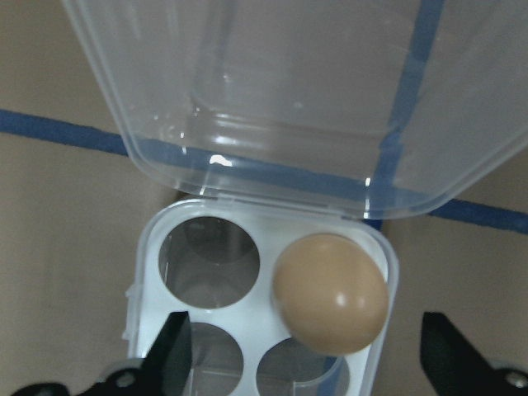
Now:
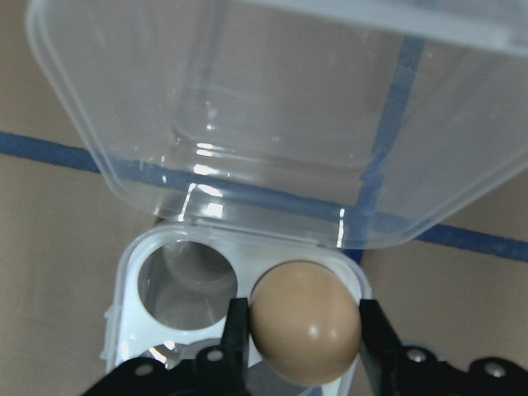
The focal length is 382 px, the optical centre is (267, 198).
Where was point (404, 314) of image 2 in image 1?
hidden
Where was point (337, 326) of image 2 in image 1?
moved
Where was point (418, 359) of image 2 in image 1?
on the gripper
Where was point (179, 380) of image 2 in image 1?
on the gripper
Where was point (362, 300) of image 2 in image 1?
on the gripper
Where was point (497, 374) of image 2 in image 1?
on the gripper
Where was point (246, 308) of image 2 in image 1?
on the gripper
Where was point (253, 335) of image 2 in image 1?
on the gripper
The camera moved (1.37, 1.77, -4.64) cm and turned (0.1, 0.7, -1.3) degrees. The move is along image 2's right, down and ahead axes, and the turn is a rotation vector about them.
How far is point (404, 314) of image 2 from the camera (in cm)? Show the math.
In image 1: hidden, so can't triangulate
Estimated depth: about 24.9 cm
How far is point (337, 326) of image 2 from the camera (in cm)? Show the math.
In image 1: it moved, so can't triangulate
Estimated depth: about 12.7 cm
